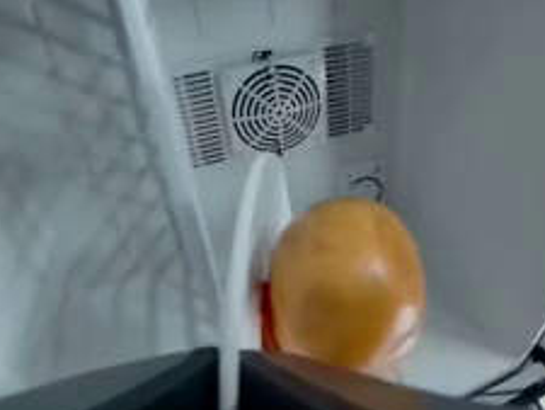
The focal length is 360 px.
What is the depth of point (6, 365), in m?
0.230
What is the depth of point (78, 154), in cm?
30.3
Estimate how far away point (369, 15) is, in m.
0.290
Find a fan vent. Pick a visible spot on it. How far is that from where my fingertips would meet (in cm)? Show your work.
Where the fingertips would meet: pixel (256, 340), depth ~ 11.0 cm
Fan vent: pixel (192, 88), depth ~ 29.5 cm
Ahead = object depth - fingertip depth = 29.5 - 11.0 = 18.5 cm
Right of the fingertips ~ -4.0 cm
Down from the fingertips ~ -12.3 cm
Distance = sqrt(ahead**2 + right**2 + down**2) = sqrt(18.5**2 + (-4.0)**2 + (-12.3)**2) = 22.6 cm
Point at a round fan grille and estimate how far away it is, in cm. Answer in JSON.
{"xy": [277, 105], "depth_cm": 31.1}
